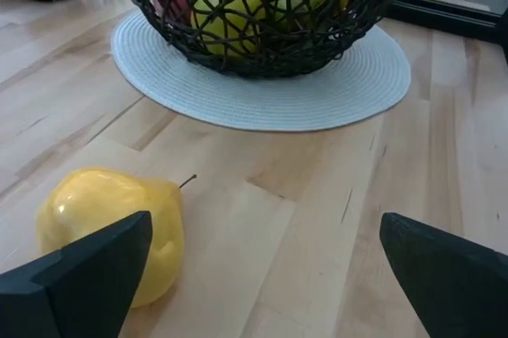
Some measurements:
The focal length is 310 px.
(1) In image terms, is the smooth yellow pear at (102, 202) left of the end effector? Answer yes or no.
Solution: Yes.
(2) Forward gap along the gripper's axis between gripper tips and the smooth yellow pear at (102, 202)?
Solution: 3.7 cm.
